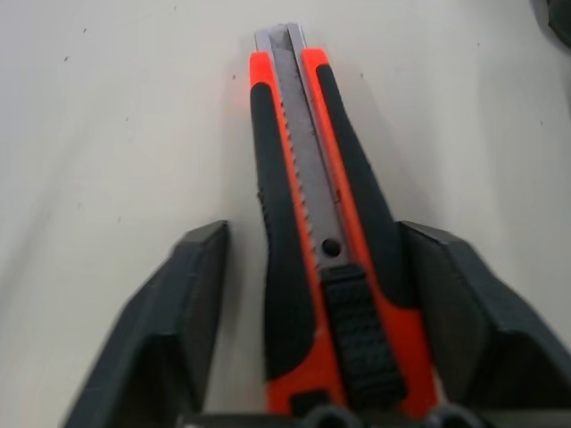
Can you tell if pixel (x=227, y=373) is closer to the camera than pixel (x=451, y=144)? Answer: yes
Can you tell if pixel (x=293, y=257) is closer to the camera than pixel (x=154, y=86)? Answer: yes
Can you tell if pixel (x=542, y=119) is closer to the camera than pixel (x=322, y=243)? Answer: no
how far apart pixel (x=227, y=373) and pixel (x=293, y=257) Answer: about 3.3cm
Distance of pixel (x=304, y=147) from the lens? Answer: about 10.9cm
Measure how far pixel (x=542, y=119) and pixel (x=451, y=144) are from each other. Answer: about 3.8cm
